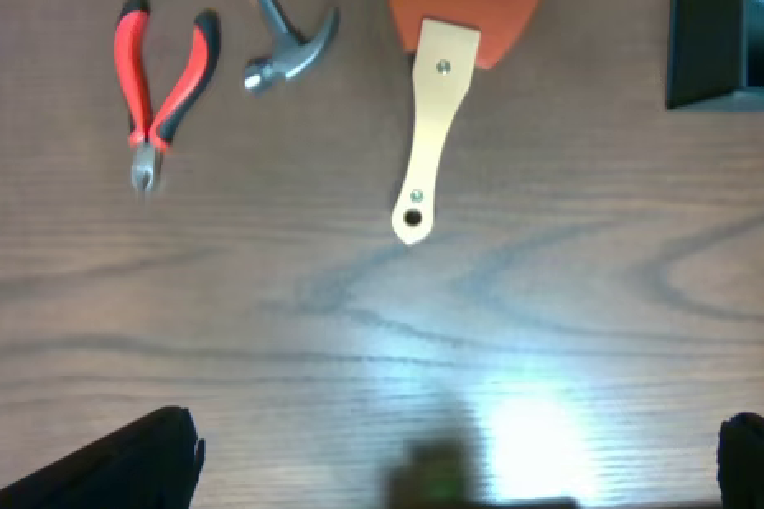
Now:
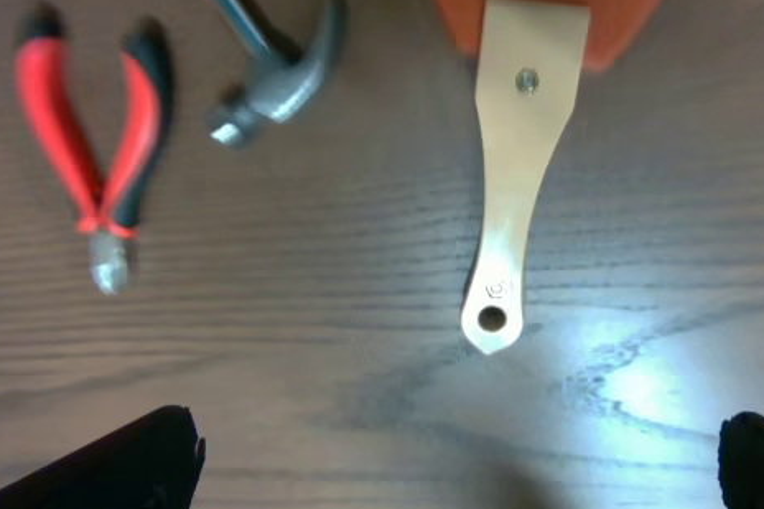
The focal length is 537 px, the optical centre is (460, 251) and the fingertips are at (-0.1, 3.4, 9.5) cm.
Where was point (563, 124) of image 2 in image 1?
[463, 94]
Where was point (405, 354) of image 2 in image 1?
[350, 254]
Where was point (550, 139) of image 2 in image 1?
[455, 102]
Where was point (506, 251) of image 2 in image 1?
[424, 171]
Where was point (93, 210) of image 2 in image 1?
[143, 127]
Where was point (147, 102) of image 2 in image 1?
[201, 58]
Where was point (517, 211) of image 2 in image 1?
[433, 146]
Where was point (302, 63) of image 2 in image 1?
[309, 44]
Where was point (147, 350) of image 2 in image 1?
[153, 242]
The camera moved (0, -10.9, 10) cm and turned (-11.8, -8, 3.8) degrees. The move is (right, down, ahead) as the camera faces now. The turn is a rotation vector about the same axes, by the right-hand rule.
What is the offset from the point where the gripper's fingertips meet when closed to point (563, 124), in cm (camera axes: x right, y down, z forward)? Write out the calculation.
Same point in image 1: (463, 94)
Lens distortion: small
Corrected for the turn = (463, 94) rotated by (11.8, 8, -3.8) degrees = (527, -41)
Shift in y = -41 - 124 = -165 px
Pixels from centre = -41 - 251 = -292 px
Depth = (focal length * move down - pixels from centre * move ahead) / shift = (537 * (-10.9) - (-292) * 10) / (-165) = (-5853.3 - (-2920)) / (-165) = -2933.3 / (-165) = 17.8 cm
Right of the camera = (x - centre x) * depth / focal length = (563 - 460) * 17.8 / 537 = 3.4 cm
Down from the camera = (y - centre y) * depth / focal length = (124 - 251) * 17.8 / 537 = -4.2 cm
From the fingertips = (right, down, depth) - fingertips = (3.4, -4.2, 17.8) - (-0.1, 3.4, 9.5) = (3.5, -7.6, 8.3) cm
Between the fingers? no
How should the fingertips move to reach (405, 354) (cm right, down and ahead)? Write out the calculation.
Same point in image 1: (350, 254)
Lens distortion: small
Corrected for the turn = (350, 254) rotated by (11.8, 8, -3.8) degrees = (422, 148)
Shift in y = 148 - 354 = -206 px
Pixels from centre = 148 - 251 = -103 px
Depth = (focal length * move down - pixels from centre * move ahead) / shift = (537 * (-10.9) - (-103) * 10) / (-206) = (-5853.3 - (-1030)) / (-206) = -4823.3 / (-206) = 23.4 cm
Right of the camera = (x - centre x) * depth / focal length = (405 - 460) * 23.4 / 537 = -2.4 cm
Down from the camera = (y - centre y) * depth / focal length = (354 - 251) * 23.4 / 537 = 4.5 cm
From the fingertips = (right, down, depth) - fingertips = (-2.4, 4.5, 23.4) - (-0.1, 3.4, 9.5) = (-2.3, 1.1, 13.9) cm
Between the fingers? no
